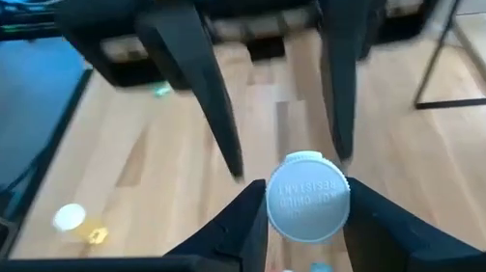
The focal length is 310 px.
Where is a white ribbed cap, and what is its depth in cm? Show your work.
Location: (307, 189)
Edges: (266, 197), (349, 197)
Size in pixels = 349 - 266 = 83 px
Real size ≈ 2.5 cm
Depth = focal length × real size / size in pixels = 310 × 2.5 / 83 = 9.3 cm
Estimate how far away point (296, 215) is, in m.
0.093
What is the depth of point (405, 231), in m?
0.068
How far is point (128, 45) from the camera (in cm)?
15.3
